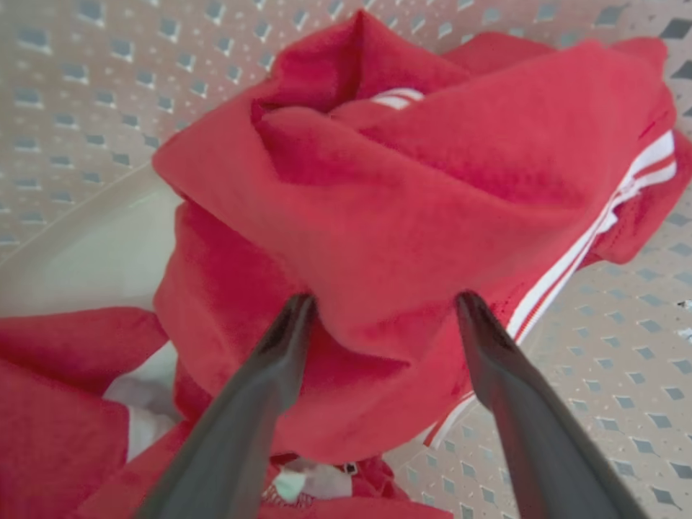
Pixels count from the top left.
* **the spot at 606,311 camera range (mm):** 146
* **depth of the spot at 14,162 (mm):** 110
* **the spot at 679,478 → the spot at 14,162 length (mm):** 242
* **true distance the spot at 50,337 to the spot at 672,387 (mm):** 234
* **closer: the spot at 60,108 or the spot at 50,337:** spot at 60,108
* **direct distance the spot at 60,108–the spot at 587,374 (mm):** 221
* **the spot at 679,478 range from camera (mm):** 106
